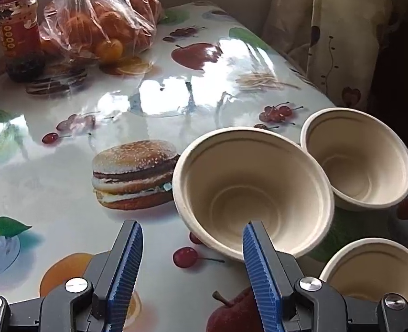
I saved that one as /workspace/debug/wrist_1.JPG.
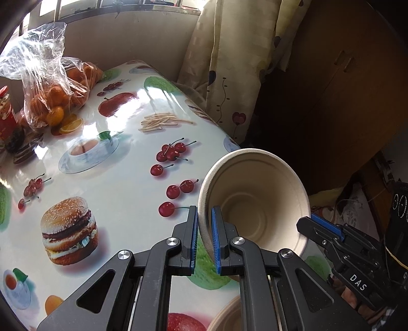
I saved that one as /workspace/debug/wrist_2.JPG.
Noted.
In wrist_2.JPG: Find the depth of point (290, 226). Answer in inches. 5.9 in
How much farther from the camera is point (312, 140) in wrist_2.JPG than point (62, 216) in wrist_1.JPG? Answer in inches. 16.1 in
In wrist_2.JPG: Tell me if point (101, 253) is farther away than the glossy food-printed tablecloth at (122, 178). nope
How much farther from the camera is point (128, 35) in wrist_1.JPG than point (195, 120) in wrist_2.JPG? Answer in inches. 4.4 in
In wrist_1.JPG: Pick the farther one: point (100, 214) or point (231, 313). point (100, 214)
